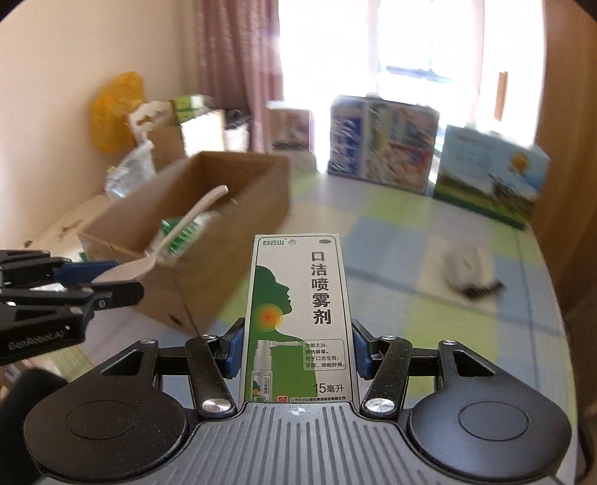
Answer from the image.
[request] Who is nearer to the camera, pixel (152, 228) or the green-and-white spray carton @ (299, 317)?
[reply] The green-and-white spray carton @ (299, 317)
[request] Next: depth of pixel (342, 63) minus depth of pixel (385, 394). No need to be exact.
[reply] Roughly 1381 mm
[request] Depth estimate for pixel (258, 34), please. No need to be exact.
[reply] Roughly 1271 mm
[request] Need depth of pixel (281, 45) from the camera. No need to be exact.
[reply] Roughly 1281 mm
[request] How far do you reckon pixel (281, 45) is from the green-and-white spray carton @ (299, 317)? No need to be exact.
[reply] Roughly 1712 mm
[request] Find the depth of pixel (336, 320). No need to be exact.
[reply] Roughly 126 mm
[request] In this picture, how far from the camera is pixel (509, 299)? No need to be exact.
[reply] Roughly 370 mm
